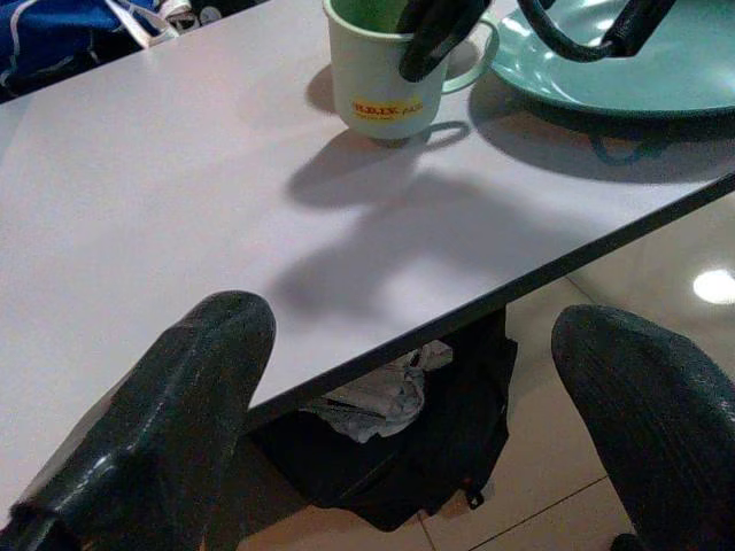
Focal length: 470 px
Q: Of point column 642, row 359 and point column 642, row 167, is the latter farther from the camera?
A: yes
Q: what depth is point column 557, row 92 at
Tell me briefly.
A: I'd estimate 316 millimetres.
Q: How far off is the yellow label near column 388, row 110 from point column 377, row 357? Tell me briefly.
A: Just about 155 millimetres.
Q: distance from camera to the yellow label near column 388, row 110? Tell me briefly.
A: It's roughly 292 millimetres from the lens.
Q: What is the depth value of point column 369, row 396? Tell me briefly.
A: Looks like 693 millimetres.
